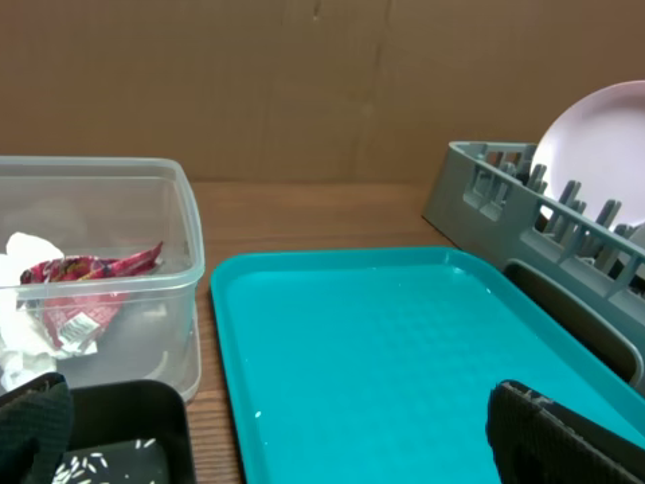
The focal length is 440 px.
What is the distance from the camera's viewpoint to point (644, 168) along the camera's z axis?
0.522m

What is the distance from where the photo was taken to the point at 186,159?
0.578 m

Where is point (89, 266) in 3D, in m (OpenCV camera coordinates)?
(-0.164, 0.017, 0.293)

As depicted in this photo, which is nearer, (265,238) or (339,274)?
(339,274)

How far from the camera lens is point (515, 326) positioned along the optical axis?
0.421 metres

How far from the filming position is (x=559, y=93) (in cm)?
71.9

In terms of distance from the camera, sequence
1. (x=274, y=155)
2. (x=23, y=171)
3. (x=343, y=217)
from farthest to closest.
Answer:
1. (x=274, y=155)
2. (x=343, y=217)
3. (x=23, y=171)

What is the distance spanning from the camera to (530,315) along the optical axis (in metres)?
0.428

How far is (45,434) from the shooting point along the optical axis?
8.0 cm

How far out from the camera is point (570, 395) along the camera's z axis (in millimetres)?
353

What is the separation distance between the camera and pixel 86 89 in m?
0.495

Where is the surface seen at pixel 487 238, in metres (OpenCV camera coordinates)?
(0.184, -0.004, 0.512)

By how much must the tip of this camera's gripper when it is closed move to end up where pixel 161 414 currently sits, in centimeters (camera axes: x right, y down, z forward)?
(-8.2, 6.5, 14.7)

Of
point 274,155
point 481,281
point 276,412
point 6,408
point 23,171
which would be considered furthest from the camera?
point 274,155

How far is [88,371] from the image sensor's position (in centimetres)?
25.2

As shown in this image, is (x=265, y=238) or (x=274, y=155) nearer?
(x=265, y=238)

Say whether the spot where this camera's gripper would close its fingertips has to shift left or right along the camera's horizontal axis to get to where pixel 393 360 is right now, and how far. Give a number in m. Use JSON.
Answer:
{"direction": "right", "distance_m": 0.065}

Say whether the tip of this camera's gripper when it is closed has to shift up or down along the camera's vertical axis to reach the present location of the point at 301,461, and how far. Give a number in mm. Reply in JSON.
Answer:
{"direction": "down", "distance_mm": 98}

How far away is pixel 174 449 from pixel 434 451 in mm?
163

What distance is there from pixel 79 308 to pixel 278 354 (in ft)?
0.524

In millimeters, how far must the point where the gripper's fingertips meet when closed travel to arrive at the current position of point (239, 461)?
190

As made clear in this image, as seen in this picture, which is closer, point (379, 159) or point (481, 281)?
point (481, 281)

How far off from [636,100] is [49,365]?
2.129 ft

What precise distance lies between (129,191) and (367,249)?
0.874 ft

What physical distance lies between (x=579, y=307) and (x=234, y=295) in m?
0.311

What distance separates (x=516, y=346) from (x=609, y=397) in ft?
0.237

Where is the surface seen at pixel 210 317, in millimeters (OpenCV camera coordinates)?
(-94, 63, 356)
